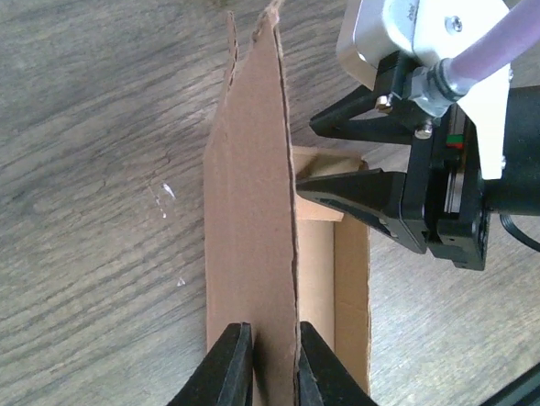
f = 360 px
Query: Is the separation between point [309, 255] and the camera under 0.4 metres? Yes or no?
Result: Yes.
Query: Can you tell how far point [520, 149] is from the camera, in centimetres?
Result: 14.0 centimetres.
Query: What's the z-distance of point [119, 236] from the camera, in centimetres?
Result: 23.9 centimetres.
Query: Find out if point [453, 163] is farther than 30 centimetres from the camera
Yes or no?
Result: No.
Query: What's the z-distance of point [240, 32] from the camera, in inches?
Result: 10.4 inches.
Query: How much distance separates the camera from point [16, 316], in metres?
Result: 0.224 metres.
